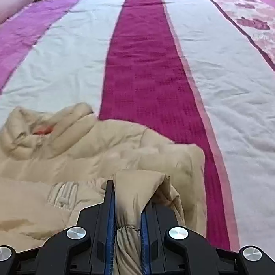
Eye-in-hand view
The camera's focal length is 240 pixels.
farther item, the point at column 249, row 24 vs the point at column 82, row 151: point at column 249, row 24
distance from camera to the point at column 99, row 126 (centimeters): 35.8
the point at column 128, row 60 depth estimate (centimeters): 57.1
the point at column 217, row 217 depth estimate (centimeters): 27.2
